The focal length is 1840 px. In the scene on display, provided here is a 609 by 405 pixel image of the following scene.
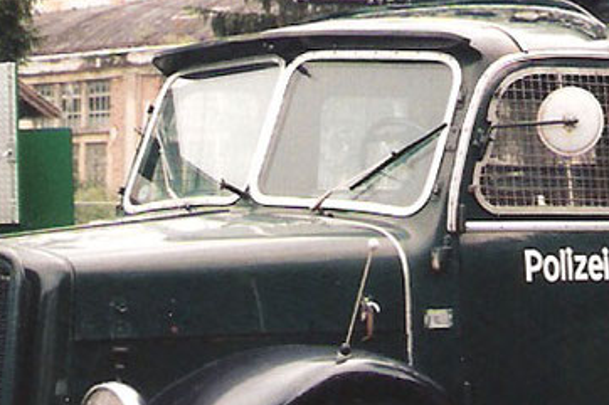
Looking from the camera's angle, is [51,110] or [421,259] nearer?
[421,259]

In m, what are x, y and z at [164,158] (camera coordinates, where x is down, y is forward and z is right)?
(-0.17, 7.13, -0.53)

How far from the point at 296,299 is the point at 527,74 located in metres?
1.26

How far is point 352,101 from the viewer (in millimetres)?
6553

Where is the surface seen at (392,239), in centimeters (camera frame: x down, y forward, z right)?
(12, 612, 29)

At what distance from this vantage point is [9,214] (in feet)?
35.9

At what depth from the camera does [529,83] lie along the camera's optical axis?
648cm

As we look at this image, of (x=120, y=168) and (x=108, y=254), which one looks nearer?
(x=108, y=254)

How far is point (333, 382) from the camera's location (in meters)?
5.55

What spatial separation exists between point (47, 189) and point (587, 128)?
6420 mm

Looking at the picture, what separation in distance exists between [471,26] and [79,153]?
31254 millimetres

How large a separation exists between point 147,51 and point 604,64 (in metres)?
28.3

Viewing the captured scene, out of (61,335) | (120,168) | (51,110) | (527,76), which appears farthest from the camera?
(120,168)

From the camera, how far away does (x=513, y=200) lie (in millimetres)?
6358

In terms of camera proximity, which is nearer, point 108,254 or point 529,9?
point 108,254

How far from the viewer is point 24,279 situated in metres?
5.49

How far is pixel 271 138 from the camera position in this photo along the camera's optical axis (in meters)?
6.61

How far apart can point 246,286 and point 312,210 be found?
0.65 m

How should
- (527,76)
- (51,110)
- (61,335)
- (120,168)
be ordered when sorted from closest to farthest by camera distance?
(61,335)
(527,76)
(51,110)
(120,168)

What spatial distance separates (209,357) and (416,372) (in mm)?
660

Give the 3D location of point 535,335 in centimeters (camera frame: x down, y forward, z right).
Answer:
(46, 634, 80)

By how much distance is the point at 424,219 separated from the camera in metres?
6.20

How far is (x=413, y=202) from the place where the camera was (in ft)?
20.5
